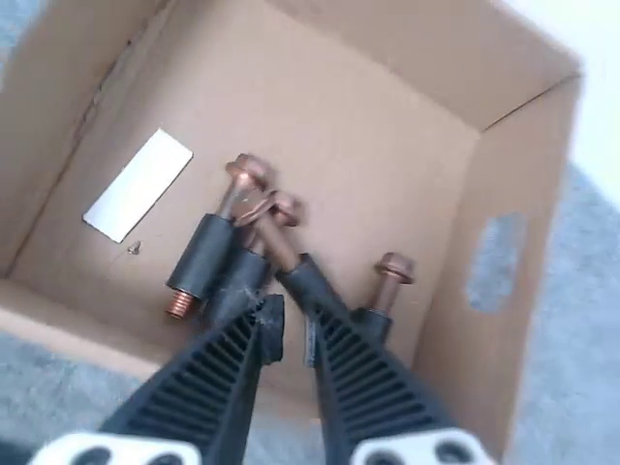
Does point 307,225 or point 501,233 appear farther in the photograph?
point 501,233

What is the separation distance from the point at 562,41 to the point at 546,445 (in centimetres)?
22.5

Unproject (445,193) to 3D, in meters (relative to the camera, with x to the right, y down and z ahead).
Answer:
(0.070, -0.022, 0.245)

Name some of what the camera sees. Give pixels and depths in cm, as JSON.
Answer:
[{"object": "white label", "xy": [139, 185], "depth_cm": 18.6}, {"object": "cardboard box", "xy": [504, 136], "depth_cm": 24.0}]

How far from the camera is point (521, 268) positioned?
193mm

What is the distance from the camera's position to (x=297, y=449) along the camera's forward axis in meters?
0.196

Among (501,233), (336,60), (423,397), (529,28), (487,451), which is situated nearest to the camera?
(423,397)

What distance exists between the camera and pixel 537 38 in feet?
0.645

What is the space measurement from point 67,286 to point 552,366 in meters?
0.254

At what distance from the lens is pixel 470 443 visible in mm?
76

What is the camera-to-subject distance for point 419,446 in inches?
2.96

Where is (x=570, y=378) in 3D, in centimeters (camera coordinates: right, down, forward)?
(14.7, 8.5, 25.7)

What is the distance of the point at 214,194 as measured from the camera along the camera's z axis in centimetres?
19.9

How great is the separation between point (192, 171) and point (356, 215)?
83 mm

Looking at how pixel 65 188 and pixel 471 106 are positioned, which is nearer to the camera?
pixel 65 188

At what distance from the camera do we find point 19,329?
0.366ft

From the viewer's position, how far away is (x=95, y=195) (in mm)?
181

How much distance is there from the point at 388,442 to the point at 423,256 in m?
0.166
